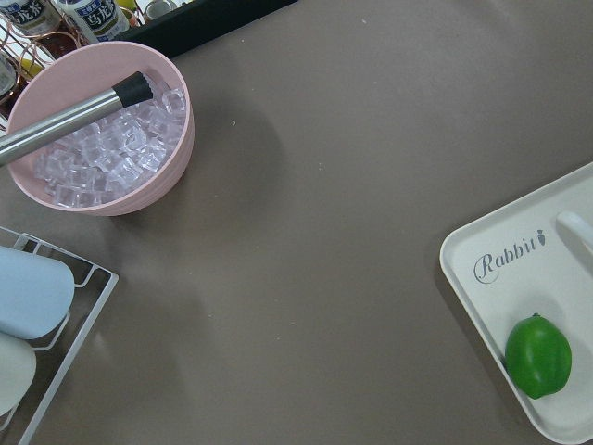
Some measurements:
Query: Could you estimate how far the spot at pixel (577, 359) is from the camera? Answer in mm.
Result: ~413 millimeters
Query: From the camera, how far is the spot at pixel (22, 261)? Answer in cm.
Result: ~36.6 centimeters
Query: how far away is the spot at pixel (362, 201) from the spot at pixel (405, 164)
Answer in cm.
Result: ~6.7 centimeters
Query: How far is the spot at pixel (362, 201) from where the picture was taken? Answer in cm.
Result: ~48.6 centimeters
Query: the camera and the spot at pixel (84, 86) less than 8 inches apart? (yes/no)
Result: No
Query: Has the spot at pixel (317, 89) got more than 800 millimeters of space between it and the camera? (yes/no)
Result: No
